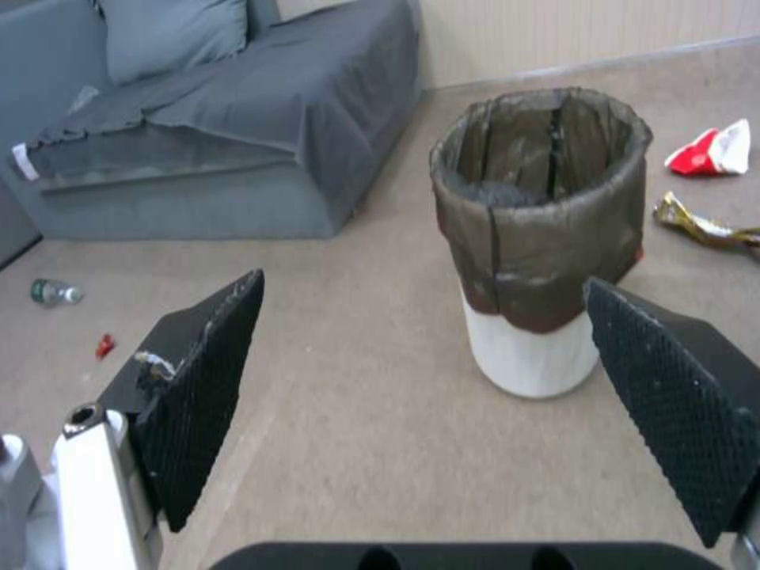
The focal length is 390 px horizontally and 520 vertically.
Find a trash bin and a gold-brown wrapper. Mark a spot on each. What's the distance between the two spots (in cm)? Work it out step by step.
Trash bin: at (539, 171), depth ~ 60.0 cm
Gold-brown wrapper: at (671, 212), depth ~ 69.9 cm
Gap in the image plane ~ 28.6 cm
Depth gap = 69.9 - 60.0 = 9.9 cm
Distance = sqrt(gap in the image plane**2 + depth gap**2) = sqrt(28.6**2 + 9.9**2) = 30.3 cm
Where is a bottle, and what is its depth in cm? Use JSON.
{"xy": [48, 294], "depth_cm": 119.2}
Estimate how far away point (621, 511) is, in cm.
43.6
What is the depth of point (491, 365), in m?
0.566
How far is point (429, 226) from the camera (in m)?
0.926
